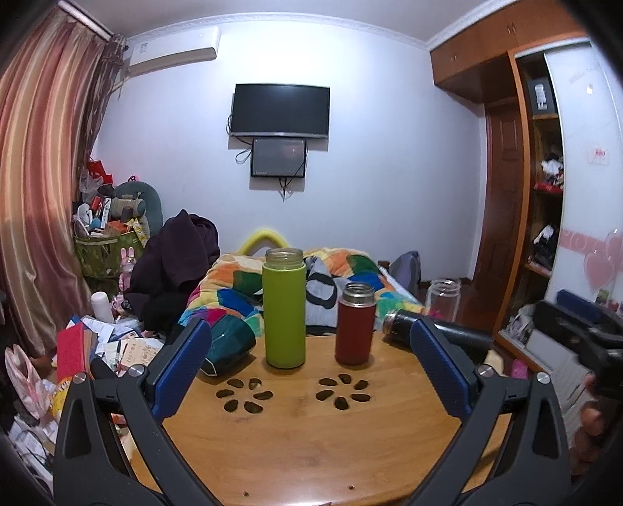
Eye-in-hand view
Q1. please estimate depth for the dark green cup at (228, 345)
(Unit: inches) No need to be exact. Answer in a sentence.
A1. The camera is separated from the dark green cup at (228, 345) by 12 in.

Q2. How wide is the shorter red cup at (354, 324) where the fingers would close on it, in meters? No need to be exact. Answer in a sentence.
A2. The physical width of the shorter red cup at (354, 324) comes out to 0.06 m.

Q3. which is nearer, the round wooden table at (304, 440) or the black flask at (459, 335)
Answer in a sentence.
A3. From the camera's viewpoint, the closer of the round wooden table at (304, 440) and the black flask at (459, 335) is the round wooden table.

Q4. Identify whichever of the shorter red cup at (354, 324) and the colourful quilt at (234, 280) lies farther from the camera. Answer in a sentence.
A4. Of the shorter red cup at (354, 324) and the colourful quilt at (234, 280), the more remote from the camera is the colourful quilt.

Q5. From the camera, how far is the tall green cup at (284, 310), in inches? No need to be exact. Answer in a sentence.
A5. The tall green cup at (284, 310) lies at roughly 13 in from the camera.

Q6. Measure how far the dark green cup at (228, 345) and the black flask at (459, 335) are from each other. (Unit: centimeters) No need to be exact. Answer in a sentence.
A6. The real-world distance between the dark green cup at (228, 345) and the black flask at (459, 335) is approximately 37 cm.

